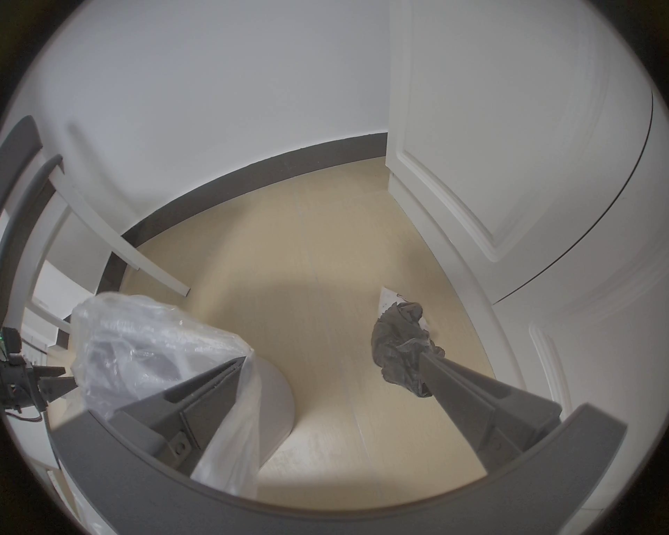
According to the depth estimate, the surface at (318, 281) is 37 centimetres from the camera.
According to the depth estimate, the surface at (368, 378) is 27 centimetres from the camera.
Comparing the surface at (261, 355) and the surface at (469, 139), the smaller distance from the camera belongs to the surface at (469, 139).
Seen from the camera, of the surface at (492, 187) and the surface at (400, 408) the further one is the surface at (400, 408).
